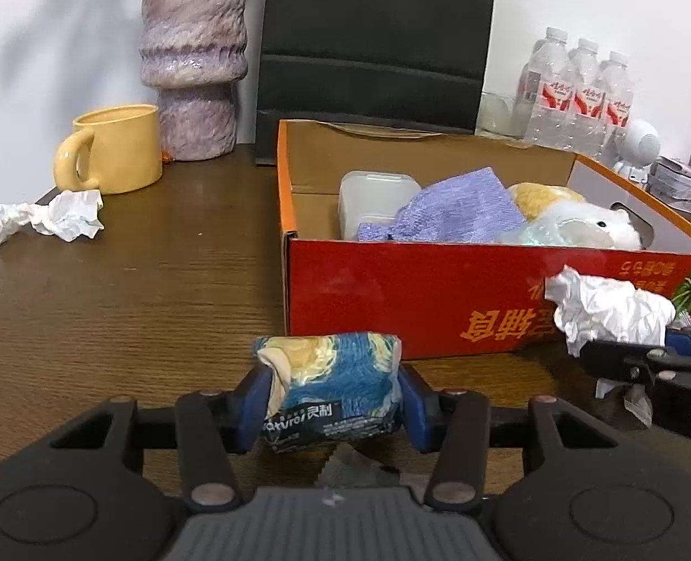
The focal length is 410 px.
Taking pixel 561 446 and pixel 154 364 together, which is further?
pixel 154 364

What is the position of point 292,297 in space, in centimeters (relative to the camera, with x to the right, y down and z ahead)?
(-2.2, 0.7, 17.1)

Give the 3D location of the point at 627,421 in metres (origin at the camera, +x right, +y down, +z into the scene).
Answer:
(0.153, 0.077, 0.175)

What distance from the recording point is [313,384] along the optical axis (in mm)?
125

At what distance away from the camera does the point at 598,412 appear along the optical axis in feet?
0.595

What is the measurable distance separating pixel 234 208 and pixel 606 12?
63.7 centimetres

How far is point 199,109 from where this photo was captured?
1.381 ft

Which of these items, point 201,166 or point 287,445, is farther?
point 201,166

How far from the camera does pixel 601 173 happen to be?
14.24 inches

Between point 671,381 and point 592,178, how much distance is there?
332 mm

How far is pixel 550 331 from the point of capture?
0.697 ft

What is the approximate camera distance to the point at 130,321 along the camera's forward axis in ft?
0.694

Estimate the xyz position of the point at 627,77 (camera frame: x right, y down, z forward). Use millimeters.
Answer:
(446, -314, 475)

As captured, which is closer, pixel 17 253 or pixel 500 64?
pixel 17 253

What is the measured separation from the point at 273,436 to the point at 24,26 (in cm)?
70.6

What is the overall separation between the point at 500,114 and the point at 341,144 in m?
0.285

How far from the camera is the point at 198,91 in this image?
408 millimetres

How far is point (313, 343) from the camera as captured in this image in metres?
0.134

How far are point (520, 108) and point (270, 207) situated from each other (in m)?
0.400

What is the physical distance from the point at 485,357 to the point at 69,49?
2.165 ft

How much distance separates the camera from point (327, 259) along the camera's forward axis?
162mm

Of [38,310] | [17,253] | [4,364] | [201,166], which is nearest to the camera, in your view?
[4,364]

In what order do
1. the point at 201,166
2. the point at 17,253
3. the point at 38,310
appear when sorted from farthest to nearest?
the point at 201,166 → the point at 17,253 → the point at 38,310
